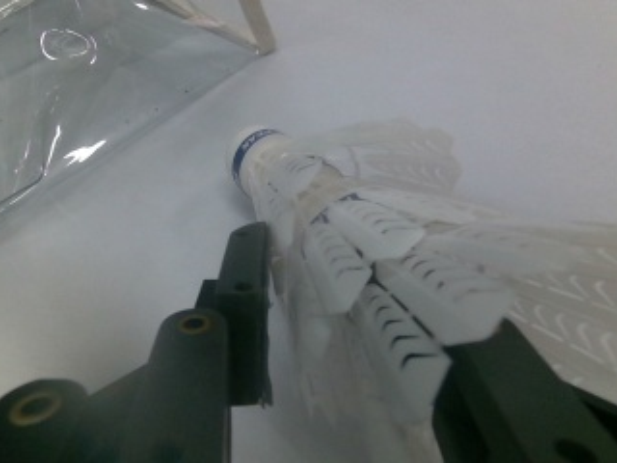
**Question:** dist the spot at pixel (604, 232) to the white feather shuttlecock near (349, 240)? No need to be exact.
**Answer:** 9 cm

**Question:** Which is more close to camera, the spot at pixel (0, 213) or the white feather shuttlecock near (349, 240)?
**Answer:** The white feather shuttlecock near (349, 240)

**Question:** Can you tell how far the spot at pixel (141, 352) is from the camera? No need to be exact.
**Answer:** 13 cm

**Question:** How much greater is the camera distance to the spot at pixel (162, 64) than to the spot at pixel (2, 371)? No need to be exact.
**Answer:** 10 cm

